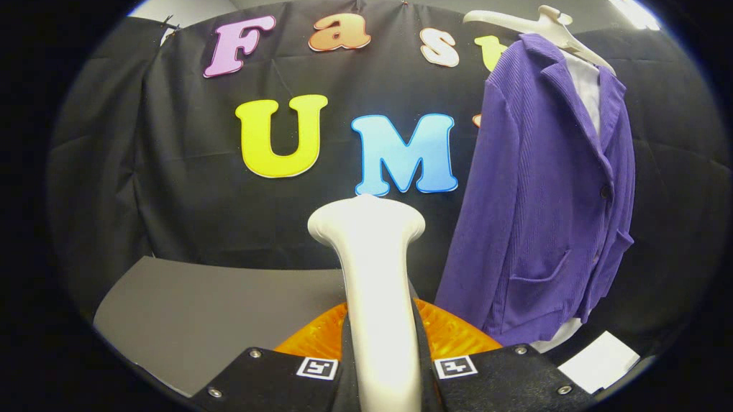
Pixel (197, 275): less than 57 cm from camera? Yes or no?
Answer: yes
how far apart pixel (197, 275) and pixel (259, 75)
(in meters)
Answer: Around 0.762 m.
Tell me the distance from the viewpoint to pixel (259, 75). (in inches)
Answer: Roughly 25.8 in.
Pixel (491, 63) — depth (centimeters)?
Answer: Close to 71.9 cm.
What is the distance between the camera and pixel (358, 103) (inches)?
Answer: Looks like 29.0 in.
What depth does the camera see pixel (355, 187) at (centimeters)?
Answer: It's roughly 80.9 cm from the lens.
